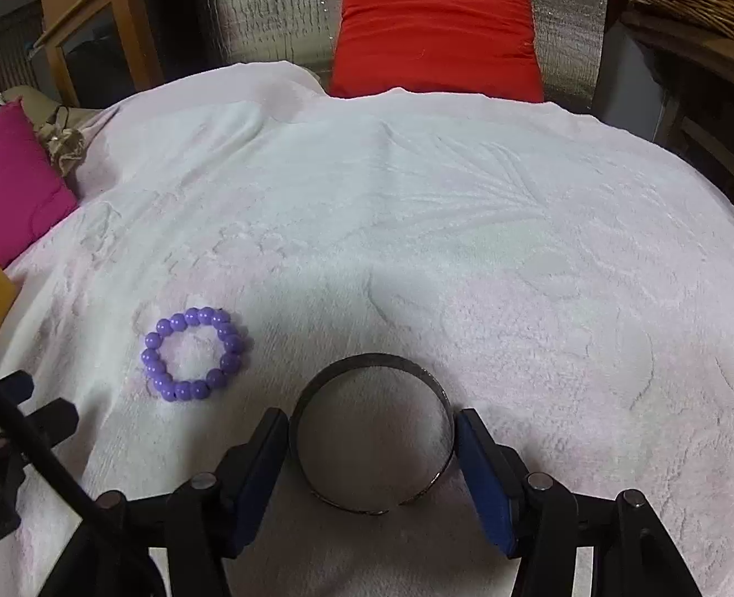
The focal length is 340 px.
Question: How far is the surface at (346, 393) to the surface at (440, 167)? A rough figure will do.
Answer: 192 mm.

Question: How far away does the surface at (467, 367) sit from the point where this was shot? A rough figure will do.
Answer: 132 mm.

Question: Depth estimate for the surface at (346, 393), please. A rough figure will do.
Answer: 130 mm.

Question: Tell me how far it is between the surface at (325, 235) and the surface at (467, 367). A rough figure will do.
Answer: 110 mm.

